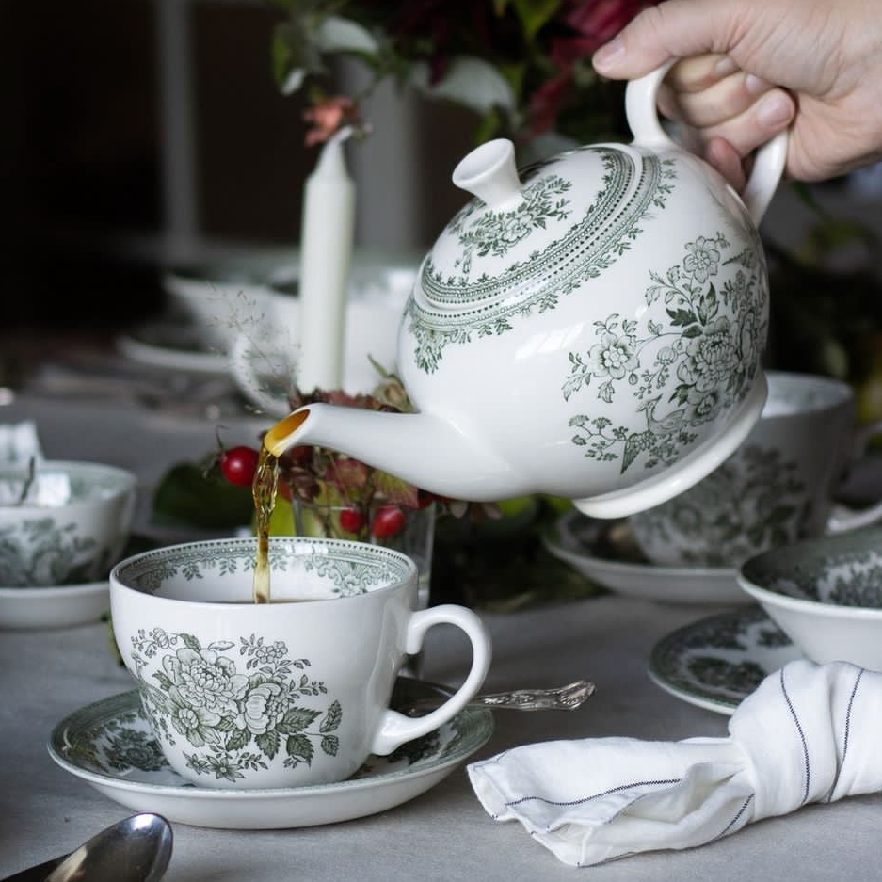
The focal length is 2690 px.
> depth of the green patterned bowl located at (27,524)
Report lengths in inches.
~47.4 in
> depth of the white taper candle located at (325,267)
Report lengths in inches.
~49.8 in
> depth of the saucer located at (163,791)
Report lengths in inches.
~37.5 in
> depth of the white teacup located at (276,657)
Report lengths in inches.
~37.5 in
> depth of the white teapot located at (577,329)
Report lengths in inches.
~38.7 in
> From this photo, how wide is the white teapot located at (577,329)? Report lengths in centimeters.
~18.7 cm
